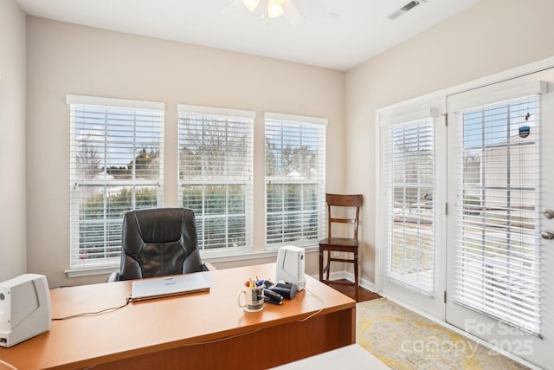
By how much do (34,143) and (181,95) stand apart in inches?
54.0

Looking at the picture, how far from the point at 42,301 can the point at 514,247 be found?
9.48ft

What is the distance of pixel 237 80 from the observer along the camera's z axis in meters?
3.49

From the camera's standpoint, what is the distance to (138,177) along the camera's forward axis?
3.09 meters

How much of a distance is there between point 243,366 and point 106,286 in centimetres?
95

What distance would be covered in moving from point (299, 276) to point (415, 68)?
2.50m

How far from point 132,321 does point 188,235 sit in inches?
41.9

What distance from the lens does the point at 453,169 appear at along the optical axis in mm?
2742

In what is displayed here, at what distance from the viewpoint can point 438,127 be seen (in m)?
2.87

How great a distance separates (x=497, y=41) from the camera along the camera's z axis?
239cm

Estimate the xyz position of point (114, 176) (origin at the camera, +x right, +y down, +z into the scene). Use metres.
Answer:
(-1.57, -0.08, 2.98)

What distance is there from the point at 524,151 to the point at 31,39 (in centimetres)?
409

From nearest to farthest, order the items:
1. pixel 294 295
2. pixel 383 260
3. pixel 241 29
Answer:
1. pixel 294 295
2. pixel 241 29
3. pixel 383 260

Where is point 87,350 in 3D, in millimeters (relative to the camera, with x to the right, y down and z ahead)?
(-709, 620, 1153)

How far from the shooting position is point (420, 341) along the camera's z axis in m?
2.52

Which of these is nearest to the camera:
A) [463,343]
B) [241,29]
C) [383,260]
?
[463,343]

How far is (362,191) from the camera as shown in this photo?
3850mm

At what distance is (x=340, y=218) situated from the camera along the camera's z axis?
395cm

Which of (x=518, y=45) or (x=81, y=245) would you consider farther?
(x=81, y=245)

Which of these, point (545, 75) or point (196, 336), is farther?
point (545, 75)

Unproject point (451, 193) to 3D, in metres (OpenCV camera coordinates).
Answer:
(1.57, 0.08, 2.77)

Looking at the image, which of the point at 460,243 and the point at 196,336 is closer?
the point at 196,336

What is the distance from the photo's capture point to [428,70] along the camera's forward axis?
9.70 ft
